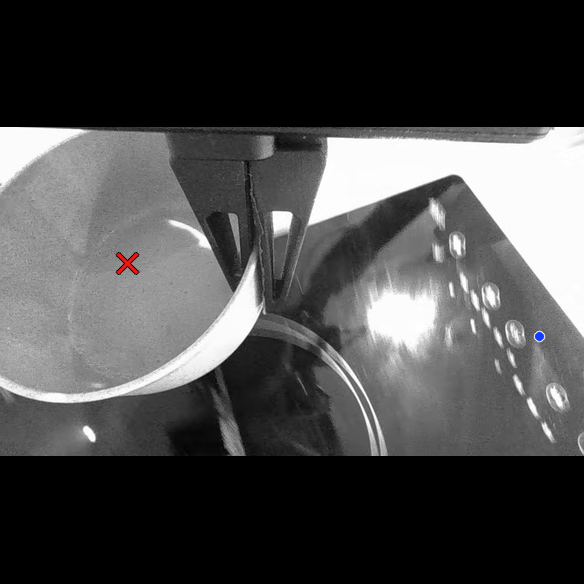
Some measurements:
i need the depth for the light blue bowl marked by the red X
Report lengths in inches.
6.7 inches.

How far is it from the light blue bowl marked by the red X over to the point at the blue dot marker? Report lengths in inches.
11.0 inches.

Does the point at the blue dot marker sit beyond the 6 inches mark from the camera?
Yep.

